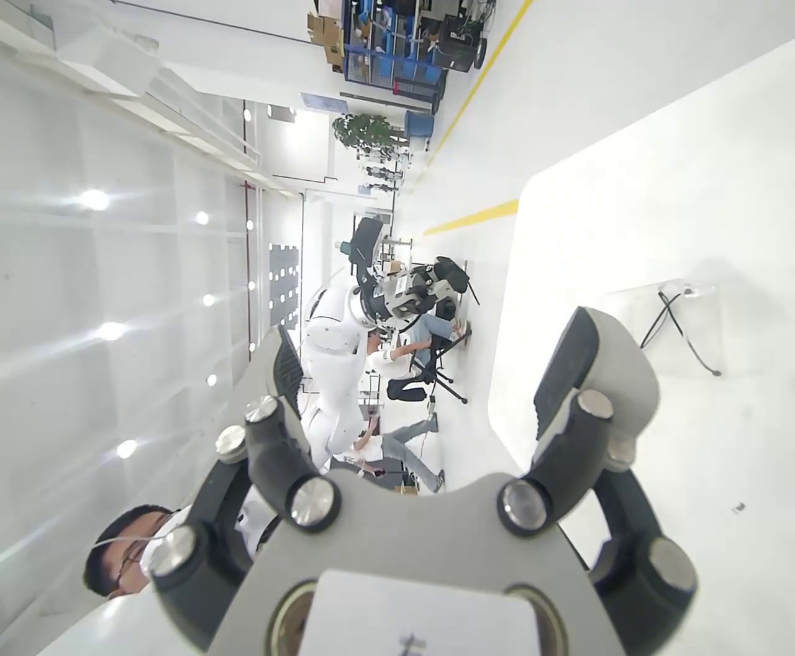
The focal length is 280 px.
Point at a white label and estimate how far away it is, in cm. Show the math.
Location: (360, 614)
Edge pixels: (310, 613), (533, 613)
Size in pixels = 533 - 310 = 223 px
Real size ~ 3.5 cm
Distance = focal length * real size / size in pixels = 280 * 3.5 / 223 = 4.4 cm
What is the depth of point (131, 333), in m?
3.809
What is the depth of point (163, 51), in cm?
396.2
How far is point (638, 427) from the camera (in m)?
0.073
